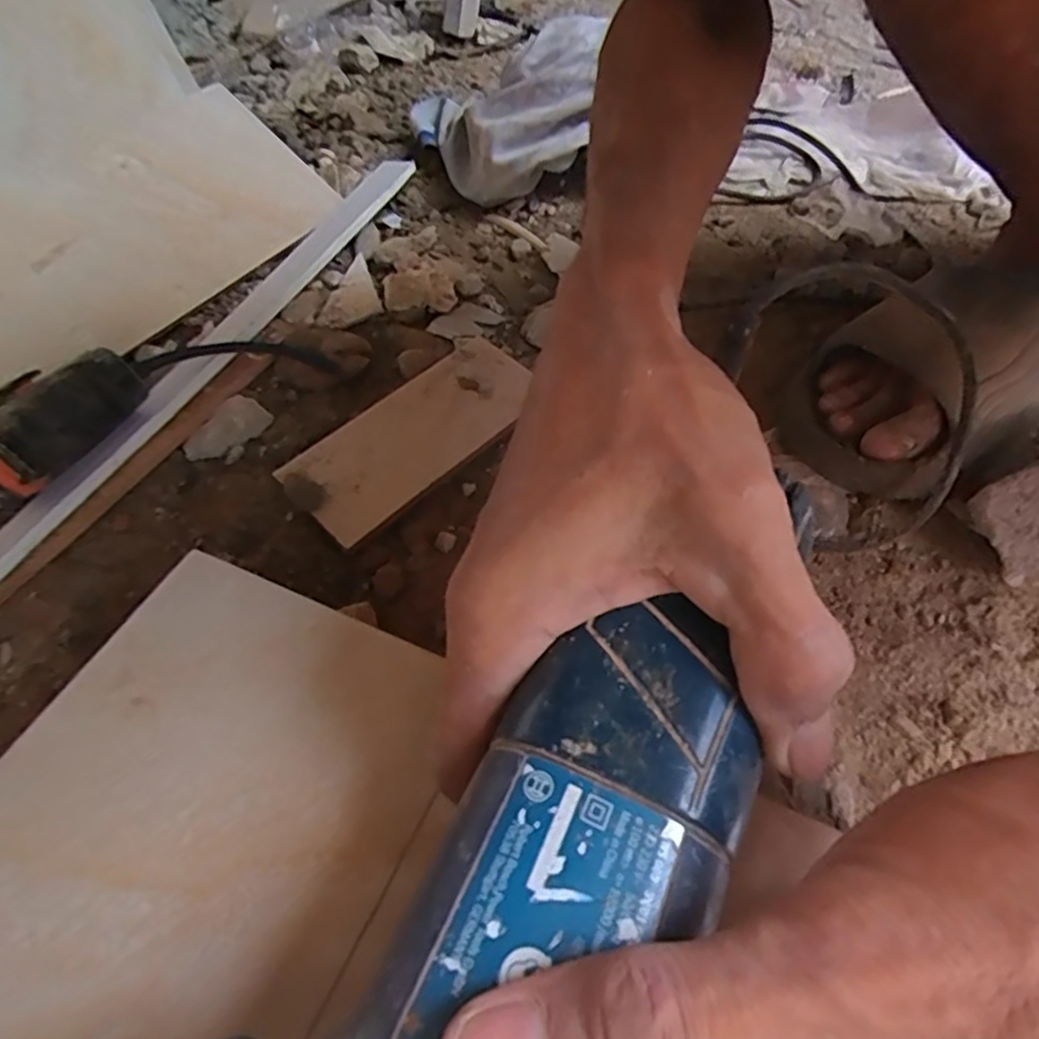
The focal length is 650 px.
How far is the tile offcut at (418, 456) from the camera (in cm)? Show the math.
Edge pixels: (309, 512), (520, 364)
Real size ≈ 16.5 cm
Size in the image = √((520 - 309)² + (512 - 364)²) = 258 px
Depth = focal length × real size / size in the image = 650 × 16.5 / 258 = 41.6 cm
